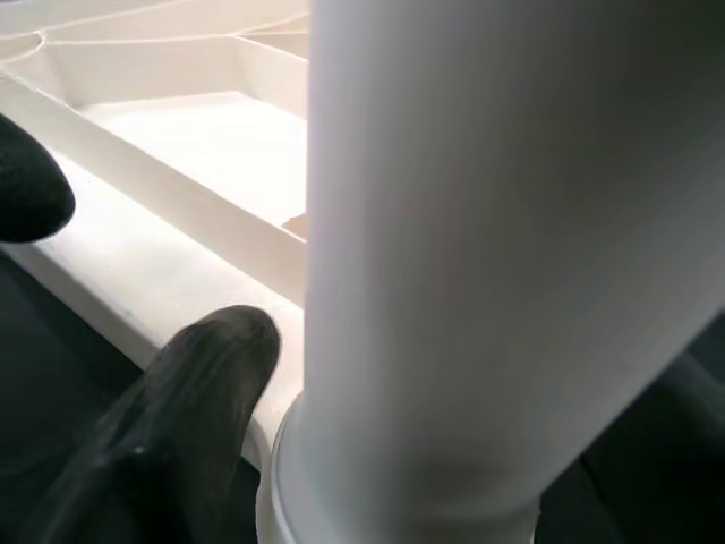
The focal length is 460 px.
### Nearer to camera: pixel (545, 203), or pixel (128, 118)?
pixel (545, 203)

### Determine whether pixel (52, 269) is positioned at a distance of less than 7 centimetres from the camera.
no

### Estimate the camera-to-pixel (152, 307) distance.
14.1 centimetres

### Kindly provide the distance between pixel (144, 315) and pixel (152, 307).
0.3 centimetres

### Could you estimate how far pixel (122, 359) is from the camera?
13.7 centimetres

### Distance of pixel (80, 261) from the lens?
15.1 centimetres

